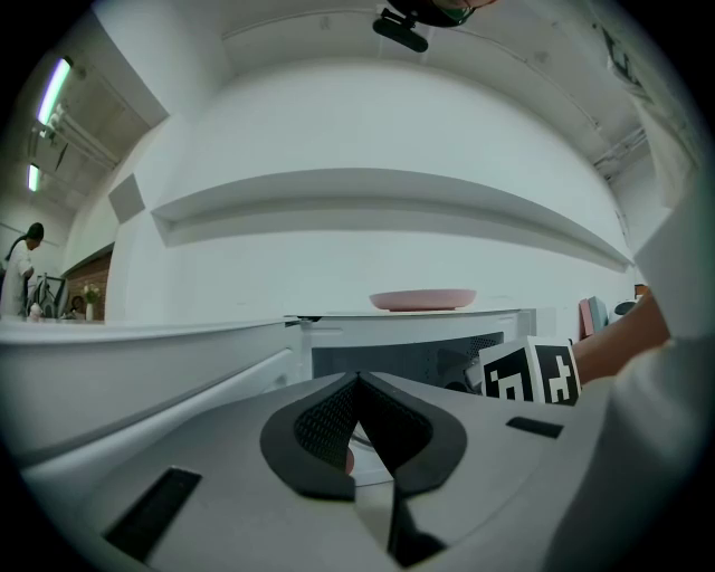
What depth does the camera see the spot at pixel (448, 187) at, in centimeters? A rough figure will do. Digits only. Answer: 56
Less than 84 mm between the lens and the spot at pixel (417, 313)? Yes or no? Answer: No
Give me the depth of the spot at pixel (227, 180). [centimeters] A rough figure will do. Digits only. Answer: 49
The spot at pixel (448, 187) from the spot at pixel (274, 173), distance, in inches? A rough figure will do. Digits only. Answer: 26
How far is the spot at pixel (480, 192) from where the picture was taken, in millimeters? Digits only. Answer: 558
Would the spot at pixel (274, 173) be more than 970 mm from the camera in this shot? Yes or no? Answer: No
